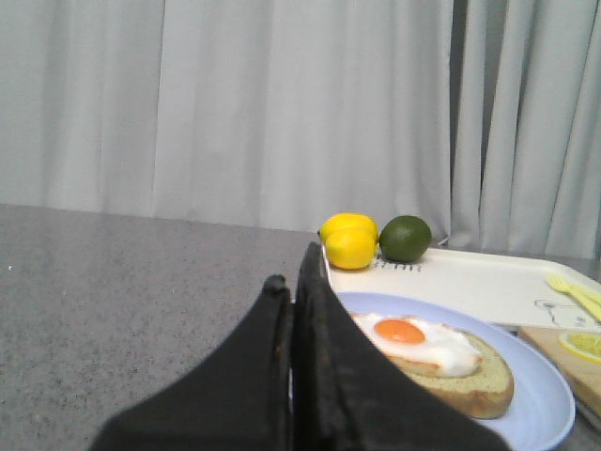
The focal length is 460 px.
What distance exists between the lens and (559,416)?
0.302m

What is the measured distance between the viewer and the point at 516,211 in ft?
2.709

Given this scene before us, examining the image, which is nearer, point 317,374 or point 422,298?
point 317,374

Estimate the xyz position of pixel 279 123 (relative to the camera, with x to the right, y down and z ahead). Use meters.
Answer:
(-0.037, -0.137, 0.776)

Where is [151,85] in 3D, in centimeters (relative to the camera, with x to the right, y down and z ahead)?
(-24.2, -19.4, 75.0)

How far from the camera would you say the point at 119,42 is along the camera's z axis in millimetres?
737

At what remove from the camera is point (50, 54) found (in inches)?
29.30

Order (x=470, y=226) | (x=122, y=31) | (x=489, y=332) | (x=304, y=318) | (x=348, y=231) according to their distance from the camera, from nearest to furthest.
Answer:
(x=304, y=318) < (x=489, y=332) < (x=348, y=231) < (x=122, y=31) < (x=470, y=226)

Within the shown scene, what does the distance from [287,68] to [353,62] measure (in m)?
0.109

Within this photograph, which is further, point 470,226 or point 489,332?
point 470,226

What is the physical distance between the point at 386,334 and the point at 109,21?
2.141 ft

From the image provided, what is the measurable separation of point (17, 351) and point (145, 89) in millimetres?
499

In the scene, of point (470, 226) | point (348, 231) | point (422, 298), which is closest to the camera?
point (422, 298)

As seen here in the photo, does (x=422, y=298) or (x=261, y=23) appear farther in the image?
(x=261, y=23)

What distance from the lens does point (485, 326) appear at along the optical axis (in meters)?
0.413

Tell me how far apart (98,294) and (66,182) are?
1.273 ft

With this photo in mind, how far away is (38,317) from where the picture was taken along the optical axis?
410 millimetres

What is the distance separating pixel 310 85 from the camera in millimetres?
767

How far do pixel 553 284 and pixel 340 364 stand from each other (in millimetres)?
660

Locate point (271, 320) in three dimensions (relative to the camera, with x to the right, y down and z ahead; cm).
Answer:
(-0.6, 2.4, 9.5)

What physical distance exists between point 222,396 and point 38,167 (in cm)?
83.6

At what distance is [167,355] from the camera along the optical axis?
36.9 centimetres

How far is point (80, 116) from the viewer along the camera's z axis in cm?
75.9
